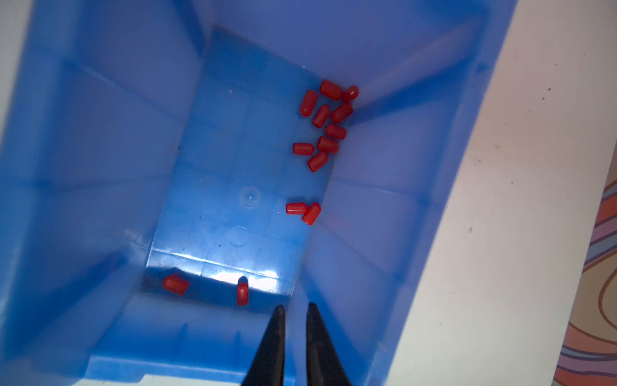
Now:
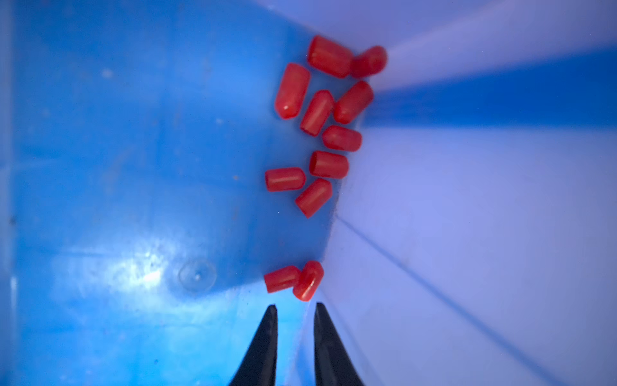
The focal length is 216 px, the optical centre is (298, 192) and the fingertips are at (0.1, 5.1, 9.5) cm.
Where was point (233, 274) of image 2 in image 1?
[269, 201]
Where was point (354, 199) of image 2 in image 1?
[342, 164]
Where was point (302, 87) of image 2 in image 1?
[313, 101]
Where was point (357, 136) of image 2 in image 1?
[344, 131]
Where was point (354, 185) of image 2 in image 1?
[341, 157]
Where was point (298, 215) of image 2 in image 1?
[308, 172]
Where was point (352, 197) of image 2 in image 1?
[340, 164]
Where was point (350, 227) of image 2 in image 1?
[339, 180]
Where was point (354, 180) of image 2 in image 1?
[342, 155]
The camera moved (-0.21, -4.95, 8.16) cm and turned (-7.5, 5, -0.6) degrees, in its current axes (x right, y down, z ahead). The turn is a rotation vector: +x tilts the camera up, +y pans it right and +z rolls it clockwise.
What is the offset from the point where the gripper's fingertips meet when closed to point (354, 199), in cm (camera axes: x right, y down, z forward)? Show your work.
Match in image 1: (342, 164)
Lens distortion: small
Without the rotation = (342, 164) rotated by (7.5, -5, 0.6) degrees = (324, 136)
Disparity in y = 136 - 199 = -63 px
Pixels from centre = 136 - 192 = -56 px
Depth = (focal length * move down - pixels from centre * move ahead) / disparity = (216 * (-4.95) - (-56) * 8.16) / (-63) = (-1069.2 - (-456.96)) / (-63) = -612.24 / (-63) = 9.7 cm
Right of the camera = (x - centre x) * depth / focal length = (354 - 298) * 9.7 / 216 = 2.5 cm
Down from the camera = (y - centre y) * depth / focal length = (199 - 192) * 9.7 / 216 = 0.3 cm
Offset = (right, down, depth) - fingertips = (2.5, 0.3, 9.7) - (0.1, 5.1, 9.5) = (2.4, -4.8, 0.2) cm
If I closed now, would that point be between the fingertips? no
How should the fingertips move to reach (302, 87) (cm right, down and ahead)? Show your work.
Match in image 1: (313, 101)
Lens distortion: small, but non-square pixels can throw off triangulation
Depth ~ 9.0 cm
Right of the camera ~ 0.2 cm
Down from the camera ~ -4.1 cm
Offset = (right, down, depth) - fingertips = (0.2, -4.1, 9.0) - (0.1, 5.1, 9.5) = (0.1, -9.2, -0.5) cm
If I closed now, would that point be between the fingertips? no
